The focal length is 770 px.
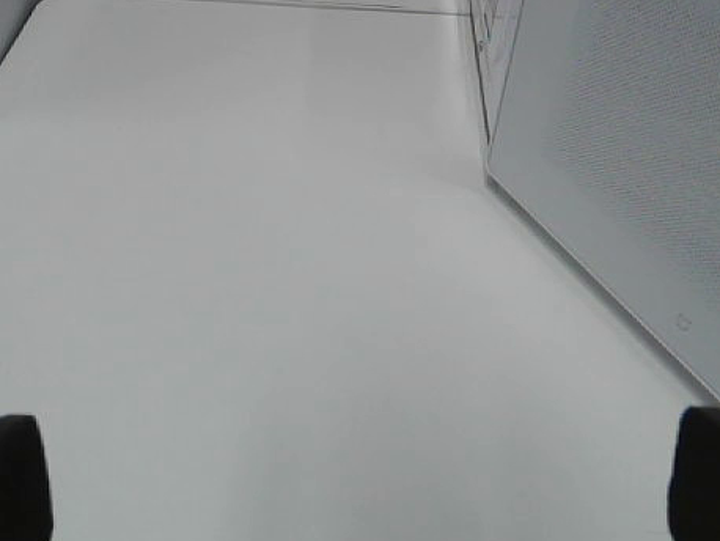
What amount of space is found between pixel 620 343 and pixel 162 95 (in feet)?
1.25

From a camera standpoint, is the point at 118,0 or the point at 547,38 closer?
the point at 547,38

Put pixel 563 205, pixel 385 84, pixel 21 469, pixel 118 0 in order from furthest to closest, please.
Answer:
pixel 118 0
pixel 385 84
pixel 563 205
pixel 21 469

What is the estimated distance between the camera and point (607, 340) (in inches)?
17.54

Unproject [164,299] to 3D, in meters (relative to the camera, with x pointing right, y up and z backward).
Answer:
(-0.116, -0.017, -0.462)

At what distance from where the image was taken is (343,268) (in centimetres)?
48.0

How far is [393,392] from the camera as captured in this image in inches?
16.56

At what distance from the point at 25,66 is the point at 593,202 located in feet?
1.49

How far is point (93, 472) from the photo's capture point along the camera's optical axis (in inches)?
15.23

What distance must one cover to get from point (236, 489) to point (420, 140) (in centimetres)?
29.2

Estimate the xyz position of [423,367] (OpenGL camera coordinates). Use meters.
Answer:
(0.035, -0.054, -0.432)

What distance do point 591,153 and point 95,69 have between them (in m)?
0.40

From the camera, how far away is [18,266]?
478 mm

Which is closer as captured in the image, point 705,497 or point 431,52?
point 705,497

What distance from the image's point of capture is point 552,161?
18.46 inches

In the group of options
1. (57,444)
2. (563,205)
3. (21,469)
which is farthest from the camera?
(563,205)

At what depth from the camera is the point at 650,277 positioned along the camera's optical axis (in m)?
0.43

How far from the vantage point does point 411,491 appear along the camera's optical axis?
382 mm

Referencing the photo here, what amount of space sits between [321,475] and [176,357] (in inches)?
4.29

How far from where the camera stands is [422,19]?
0.67 m

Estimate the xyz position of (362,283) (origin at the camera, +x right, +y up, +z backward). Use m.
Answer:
(0.001, -0.008, -0.473)

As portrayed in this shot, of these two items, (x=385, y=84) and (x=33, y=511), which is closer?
(x=33, y=511)
